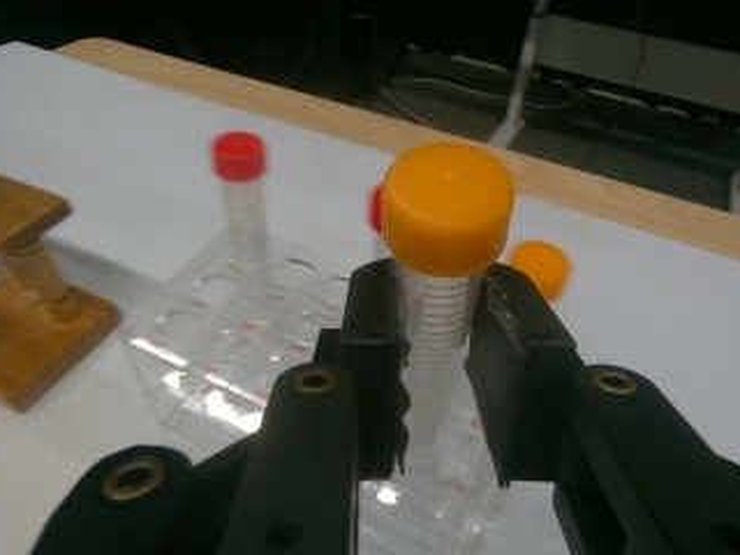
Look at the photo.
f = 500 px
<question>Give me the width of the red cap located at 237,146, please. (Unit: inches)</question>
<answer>From the image, the width of the red cap located at 237,146 is estimated at 0.7 in.</answer>
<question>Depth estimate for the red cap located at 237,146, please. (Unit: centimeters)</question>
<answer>From the lens, the red cap located at 237,146 is about 19.1 cm away.</answer>
